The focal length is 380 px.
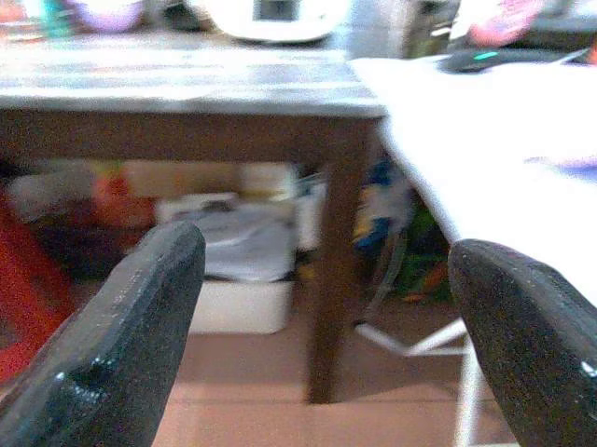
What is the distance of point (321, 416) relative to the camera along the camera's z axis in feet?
2.81

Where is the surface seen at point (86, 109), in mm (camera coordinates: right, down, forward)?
(-253, -130, 438)

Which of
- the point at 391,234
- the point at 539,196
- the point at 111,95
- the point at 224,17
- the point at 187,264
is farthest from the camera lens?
the point at 391,234

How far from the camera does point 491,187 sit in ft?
0.93

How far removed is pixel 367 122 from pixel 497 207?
24.4 centimetres

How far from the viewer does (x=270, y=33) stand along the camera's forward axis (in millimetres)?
748

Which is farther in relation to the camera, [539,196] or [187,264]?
[539,196]

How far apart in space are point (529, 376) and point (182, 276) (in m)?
0.07

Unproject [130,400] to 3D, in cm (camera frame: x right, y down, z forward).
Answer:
(-2.9, 3.0, 6.3)

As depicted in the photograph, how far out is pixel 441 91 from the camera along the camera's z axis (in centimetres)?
52.1

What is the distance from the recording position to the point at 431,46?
842 mm

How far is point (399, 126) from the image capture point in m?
0.43

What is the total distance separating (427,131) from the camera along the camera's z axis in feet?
1.26

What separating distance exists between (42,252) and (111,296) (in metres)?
1.04

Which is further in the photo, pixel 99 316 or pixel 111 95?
pixel 111 95

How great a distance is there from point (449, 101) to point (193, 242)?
46.2 centimetres

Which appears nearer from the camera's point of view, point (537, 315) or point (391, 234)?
point (537, 315)

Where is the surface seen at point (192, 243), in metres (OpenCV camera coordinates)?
(-0.026, 0.005, 0.090)

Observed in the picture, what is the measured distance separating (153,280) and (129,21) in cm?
97.2

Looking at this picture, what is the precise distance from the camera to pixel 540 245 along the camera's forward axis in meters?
0.22

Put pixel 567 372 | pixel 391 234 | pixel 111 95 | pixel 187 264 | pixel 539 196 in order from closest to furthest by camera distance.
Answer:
pixel 567 372
pixel 187 264
pixel 539 196
pixel 111 95
pixel 391 234

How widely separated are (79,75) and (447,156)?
47.7 cm

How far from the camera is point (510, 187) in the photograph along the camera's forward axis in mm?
281
